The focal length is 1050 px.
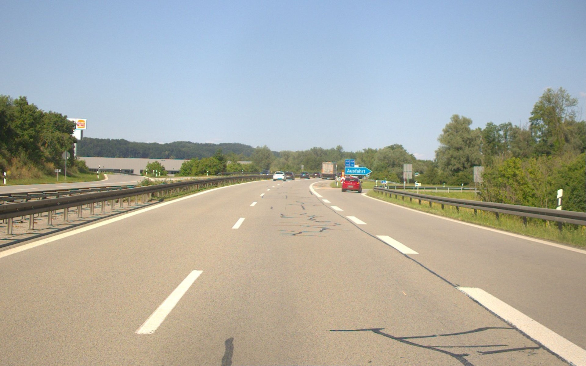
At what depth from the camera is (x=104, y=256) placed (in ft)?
59.2

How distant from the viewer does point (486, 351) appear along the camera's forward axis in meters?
9.03

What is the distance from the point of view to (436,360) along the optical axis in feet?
28.2

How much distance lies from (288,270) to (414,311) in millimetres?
4762

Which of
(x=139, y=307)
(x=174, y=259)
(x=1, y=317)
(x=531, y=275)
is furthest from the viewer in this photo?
(x=174, y=259)

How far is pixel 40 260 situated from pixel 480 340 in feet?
31.1

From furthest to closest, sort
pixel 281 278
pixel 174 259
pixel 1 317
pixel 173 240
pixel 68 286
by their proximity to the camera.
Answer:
pixel 173 240, pixel 174 259, pixel 281 278, pixel 68 286, pixel 1 317

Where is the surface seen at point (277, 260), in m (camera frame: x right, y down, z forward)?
(-0.23, 1.38, 17.96)

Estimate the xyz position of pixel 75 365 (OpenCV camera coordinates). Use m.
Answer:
(-1.68, 1.45, 8.16)

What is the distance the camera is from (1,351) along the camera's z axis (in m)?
8.76

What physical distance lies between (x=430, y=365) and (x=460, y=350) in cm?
88

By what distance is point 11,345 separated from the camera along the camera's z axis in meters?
9.01

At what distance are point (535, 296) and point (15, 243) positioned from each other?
11.2m

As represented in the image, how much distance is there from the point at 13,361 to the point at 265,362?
6.54ft

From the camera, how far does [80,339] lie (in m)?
9.40

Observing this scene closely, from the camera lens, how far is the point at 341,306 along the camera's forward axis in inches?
470

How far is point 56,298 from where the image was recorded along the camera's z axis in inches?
485

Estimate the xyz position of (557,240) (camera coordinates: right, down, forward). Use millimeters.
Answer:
(6590, 1512, 25903)

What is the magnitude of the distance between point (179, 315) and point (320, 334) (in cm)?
189

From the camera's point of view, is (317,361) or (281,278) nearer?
(317,361)

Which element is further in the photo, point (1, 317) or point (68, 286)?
point (68, 286)

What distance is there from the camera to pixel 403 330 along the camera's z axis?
1013 centimetres

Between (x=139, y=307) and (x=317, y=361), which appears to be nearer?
(x=317, y=361)
